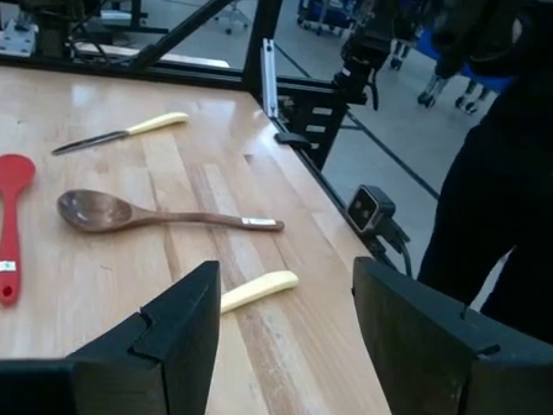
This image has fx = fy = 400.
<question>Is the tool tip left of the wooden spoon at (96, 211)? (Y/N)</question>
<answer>N</answer>
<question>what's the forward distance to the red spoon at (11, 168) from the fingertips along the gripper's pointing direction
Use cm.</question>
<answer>30.3 cm</answer>
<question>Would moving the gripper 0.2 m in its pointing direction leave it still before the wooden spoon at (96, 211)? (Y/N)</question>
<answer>Y</answer>
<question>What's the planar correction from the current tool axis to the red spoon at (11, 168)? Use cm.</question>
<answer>left: 25.5 cm, then down: 5.2 cm</answer>
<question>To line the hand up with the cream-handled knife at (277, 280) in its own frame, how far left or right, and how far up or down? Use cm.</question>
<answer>right: 1.7 cm, then down: 13.5 cm</answer>
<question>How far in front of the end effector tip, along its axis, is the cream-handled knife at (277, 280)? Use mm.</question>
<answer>221 mm</answer>
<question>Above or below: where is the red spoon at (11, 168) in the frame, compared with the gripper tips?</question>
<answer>above</answer>
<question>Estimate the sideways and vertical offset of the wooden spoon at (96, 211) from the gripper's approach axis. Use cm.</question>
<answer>left: 15.5 cm, then down: 8.3 cm</answer>
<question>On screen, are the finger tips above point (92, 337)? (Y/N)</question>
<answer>Y</answer>
